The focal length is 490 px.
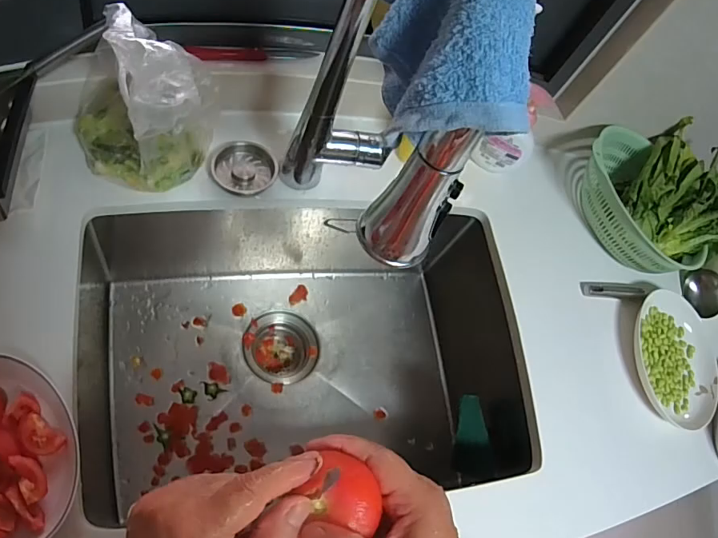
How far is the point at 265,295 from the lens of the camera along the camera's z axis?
816 mm

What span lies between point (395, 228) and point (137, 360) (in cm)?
56.8

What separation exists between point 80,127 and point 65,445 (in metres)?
0.413

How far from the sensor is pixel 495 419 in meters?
0.690

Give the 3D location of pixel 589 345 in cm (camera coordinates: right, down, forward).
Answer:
(34.6, 10.1, 67.3)

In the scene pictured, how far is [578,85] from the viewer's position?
72.3cm

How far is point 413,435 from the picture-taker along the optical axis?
2.551ft

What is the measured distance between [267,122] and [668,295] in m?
0.705

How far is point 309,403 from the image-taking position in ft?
2.474

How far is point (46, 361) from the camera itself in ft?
1.463

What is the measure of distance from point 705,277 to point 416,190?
31.14 inches

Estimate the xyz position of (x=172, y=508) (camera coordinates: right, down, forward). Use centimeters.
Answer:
(-10.3, 13.0, 23.5)

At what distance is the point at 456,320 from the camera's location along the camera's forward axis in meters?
0.820

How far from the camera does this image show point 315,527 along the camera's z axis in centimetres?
25.2

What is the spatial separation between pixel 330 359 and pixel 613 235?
0.510 meters

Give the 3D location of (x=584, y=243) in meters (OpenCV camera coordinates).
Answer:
(0.368, -0.055, 0.749)

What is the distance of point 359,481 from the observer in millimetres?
269
